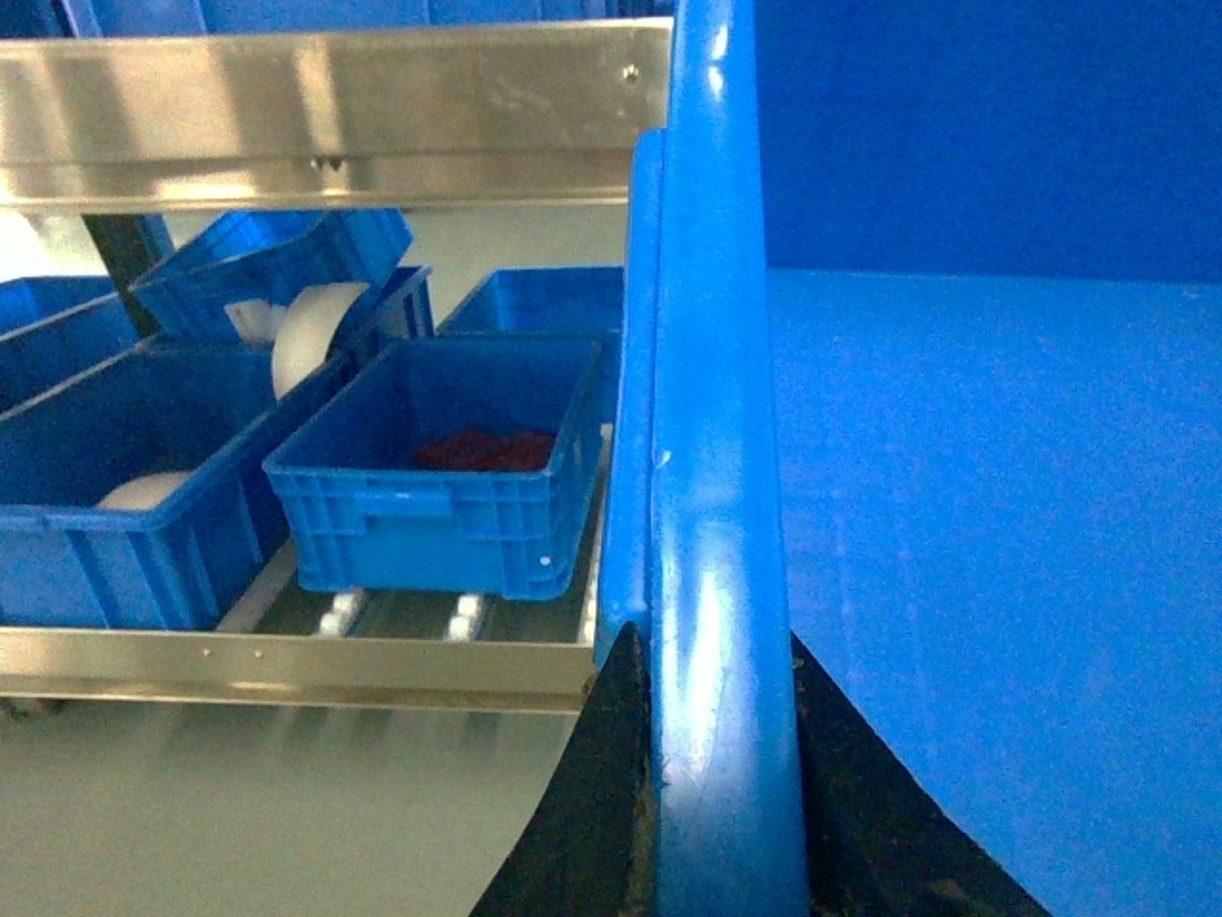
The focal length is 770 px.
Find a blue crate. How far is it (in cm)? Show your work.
Location: (379, 524)
Edge pixels: (270, 459), (596, 471)
Span in pixels = √((596 - 270)² + (471 - 459)²) = 326 px
Physical span ≈ 36.9 cm
Distance from the camera = focal length × physical span / span in pixels = 770 × 36.9 / 326 = 87.2 cm
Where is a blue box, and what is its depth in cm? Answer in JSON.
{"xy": [62, 323], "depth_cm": 123.0}
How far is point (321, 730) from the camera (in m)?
1.044
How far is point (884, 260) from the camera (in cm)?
31.3
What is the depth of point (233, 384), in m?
1.176
